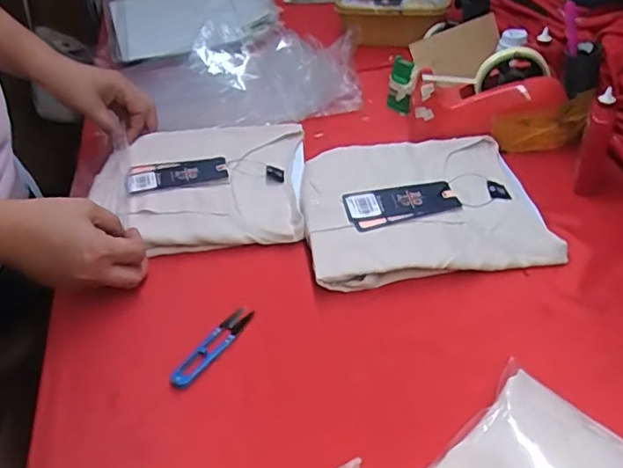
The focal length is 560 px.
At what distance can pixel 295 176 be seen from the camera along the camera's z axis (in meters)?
0.681

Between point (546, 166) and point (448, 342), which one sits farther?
point (546, 166)

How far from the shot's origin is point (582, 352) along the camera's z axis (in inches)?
19.59

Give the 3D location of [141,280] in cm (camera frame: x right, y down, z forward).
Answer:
(-17.3, 4.7, 57.1)

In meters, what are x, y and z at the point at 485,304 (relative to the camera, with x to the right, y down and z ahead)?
(0.164, 0.067, 0.531)

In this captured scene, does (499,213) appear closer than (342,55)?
Yes

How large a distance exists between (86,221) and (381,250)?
0.289 metres

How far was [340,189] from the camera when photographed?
2.042 feet

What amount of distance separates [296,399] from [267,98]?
503 millimetres

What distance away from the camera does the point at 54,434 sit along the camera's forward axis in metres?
0.450

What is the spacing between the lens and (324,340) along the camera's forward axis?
0.523 m

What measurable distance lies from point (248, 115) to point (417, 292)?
0.429 meters

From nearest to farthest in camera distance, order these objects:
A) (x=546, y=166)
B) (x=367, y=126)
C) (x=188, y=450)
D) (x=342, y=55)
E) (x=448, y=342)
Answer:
(x=188, y=450)
(x=448, y=342)
(x=546, y=166)
(x=367, y=126)
(x=342, y=55)

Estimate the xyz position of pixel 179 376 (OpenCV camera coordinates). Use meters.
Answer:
(-0.117, 0.125, 0.496)

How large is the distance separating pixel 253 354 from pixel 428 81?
40.5 cm

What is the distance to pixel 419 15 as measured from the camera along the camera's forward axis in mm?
927

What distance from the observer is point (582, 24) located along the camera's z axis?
0.720 metres

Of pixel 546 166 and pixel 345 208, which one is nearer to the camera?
pixel 345 208

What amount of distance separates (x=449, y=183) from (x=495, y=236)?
8.1cm

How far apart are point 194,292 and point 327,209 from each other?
0.539 ft

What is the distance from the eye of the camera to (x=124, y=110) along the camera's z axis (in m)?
0.740

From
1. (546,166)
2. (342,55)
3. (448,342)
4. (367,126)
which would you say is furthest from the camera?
(342,55)

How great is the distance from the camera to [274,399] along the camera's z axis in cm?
48.5
